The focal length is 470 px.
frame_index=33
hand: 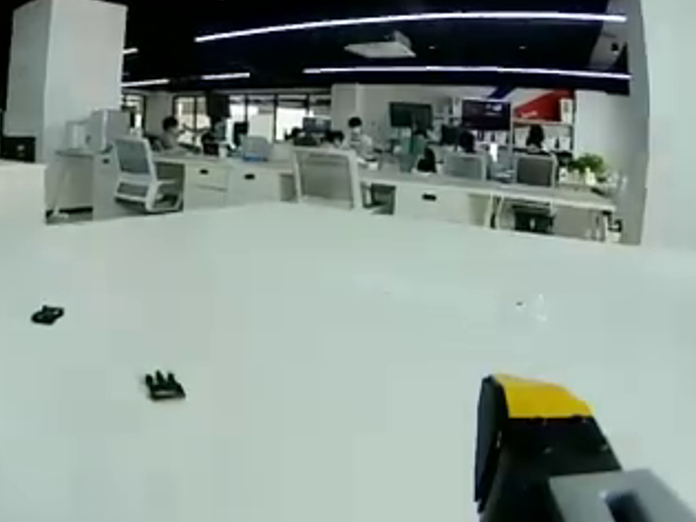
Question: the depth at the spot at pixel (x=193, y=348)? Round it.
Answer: 34 cm

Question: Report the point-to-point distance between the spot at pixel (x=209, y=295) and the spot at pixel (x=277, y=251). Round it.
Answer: 24 cm

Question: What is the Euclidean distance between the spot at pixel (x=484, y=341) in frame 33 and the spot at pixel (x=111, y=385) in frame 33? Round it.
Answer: 31 cm

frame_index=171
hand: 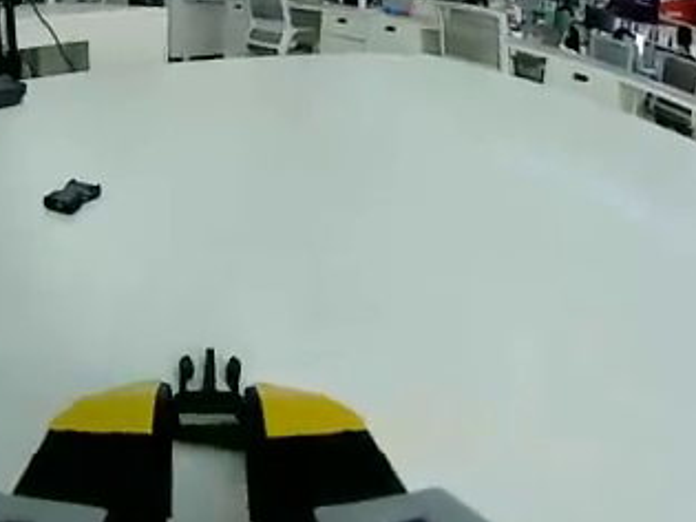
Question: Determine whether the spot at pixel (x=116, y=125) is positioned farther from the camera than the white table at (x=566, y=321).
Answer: Yep

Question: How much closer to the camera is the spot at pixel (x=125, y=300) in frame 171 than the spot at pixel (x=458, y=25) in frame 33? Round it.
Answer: 459 cm

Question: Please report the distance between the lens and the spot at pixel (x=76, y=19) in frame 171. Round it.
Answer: 151 cm

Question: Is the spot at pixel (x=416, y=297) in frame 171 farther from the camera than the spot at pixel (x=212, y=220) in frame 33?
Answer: Nope

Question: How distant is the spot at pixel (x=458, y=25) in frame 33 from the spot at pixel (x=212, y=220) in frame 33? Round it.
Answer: 488 cm

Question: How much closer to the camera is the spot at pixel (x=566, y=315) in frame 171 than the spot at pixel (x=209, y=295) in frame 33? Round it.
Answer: 26 cm

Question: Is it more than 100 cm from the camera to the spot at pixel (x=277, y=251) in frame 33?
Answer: Nope

